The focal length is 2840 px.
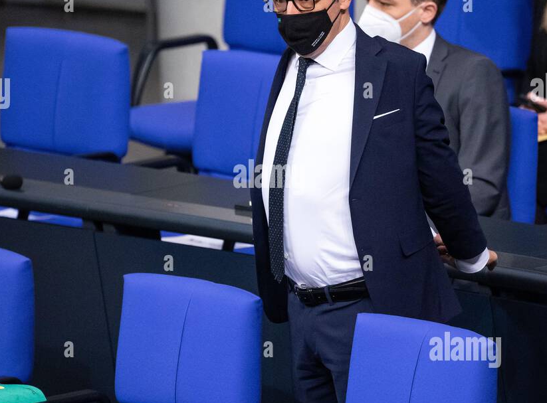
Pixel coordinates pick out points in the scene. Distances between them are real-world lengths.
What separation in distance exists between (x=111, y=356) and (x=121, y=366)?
3.93 feet

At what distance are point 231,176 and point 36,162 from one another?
2.85ft

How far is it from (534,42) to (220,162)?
1301mm

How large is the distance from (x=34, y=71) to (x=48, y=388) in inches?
81.5

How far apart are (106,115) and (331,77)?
375 centimetres

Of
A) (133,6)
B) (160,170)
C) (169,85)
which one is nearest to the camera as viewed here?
(160,170)

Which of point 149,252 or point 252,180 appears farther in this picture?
point 149,252

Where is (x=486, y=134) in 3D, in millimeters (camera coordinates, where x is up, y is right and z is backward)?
(172, 546, -7290)

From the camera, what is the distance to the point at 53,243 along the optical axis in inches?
319

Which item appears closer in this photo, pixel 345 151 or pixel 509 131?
pixel 345 151

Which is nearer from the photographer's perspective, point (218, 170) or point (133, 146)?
point (218, 170)

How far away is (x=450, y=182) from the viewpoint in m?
5.79

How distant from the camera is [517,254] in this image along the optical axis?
6.86 metres

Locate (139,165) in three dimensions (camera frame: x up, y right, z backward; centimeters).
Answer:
(12, -44, -938)

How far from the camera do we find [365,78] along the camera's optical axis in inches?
229

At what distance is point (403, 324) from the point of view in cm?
570

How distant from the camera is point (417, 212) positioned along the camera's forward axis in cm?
590

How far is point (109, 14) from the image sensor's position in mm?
19064

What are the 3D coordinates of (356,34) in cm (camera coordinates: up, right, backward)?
(35, 18, -599)

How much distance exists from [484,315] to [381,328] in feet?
3.61

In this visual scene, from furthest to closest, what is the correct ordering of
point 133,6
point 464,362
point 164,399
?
point 133,6, point 164,399, point 464,362

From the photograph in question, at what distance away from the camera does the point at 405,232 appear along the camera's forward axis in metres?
5.84

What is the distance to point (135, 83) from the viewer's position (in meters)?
11.2
